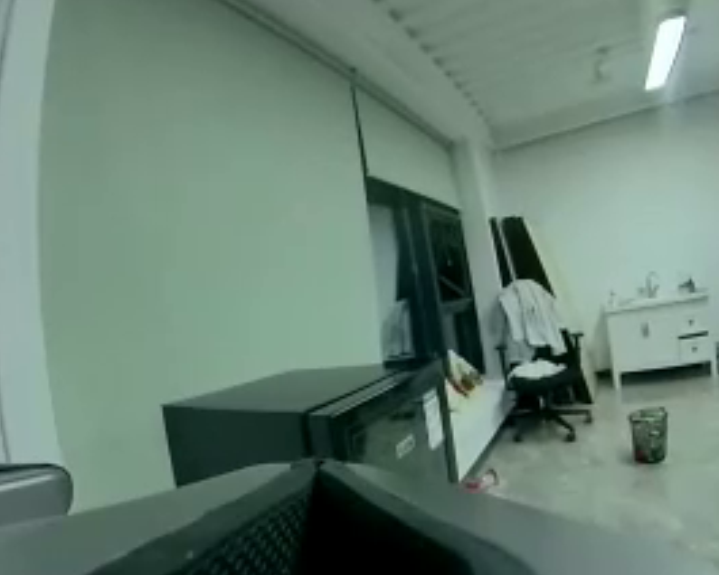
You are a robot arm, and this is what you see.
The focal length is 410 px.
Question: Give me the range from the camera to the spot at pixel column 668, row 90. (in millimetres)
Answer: 3434 millimetres

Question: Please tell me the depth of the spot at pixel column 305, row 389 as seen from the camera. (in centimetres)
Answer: 71.8 centimetres

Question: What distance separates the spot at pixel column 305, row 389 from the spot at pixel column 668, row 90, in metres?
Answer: 4.774 metres

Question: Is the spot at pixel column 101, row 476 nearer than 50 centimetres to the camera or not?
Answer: no

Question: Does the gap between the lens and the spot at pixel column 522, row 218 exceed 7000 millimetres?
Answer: no

